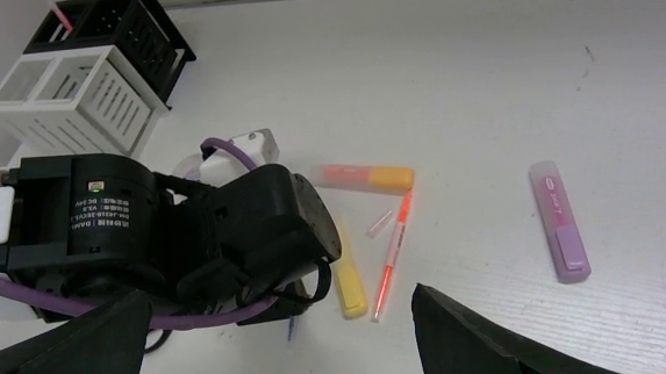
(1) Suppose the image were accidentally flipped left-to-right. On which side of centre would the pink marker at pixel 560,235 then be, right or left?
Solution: Left.
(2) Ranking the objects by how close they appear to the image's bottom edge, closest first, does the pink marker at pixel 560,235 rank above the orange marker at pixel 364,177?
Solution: Yes.
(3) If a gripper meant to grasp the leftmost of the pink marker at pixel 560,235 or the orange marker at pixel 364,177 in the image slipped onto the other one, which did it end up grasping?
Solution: The pink marker.
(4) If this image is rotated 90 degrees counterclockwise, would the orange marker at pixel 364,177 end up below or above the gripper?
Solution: Above.
